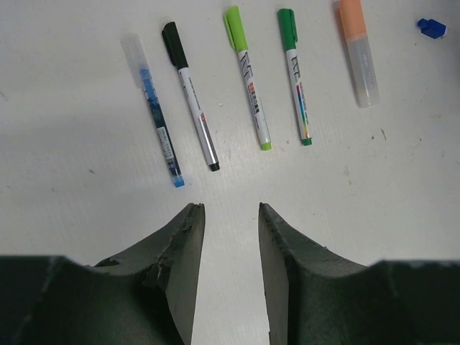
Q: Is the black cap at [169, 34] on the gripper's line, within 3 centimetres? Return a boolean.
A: False
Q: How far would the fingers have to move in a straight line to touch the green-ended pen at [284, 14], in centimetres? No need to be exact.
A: 23 centimetres.
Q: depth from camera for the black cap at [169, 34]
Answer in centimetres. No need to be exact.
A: 25 centimetres.
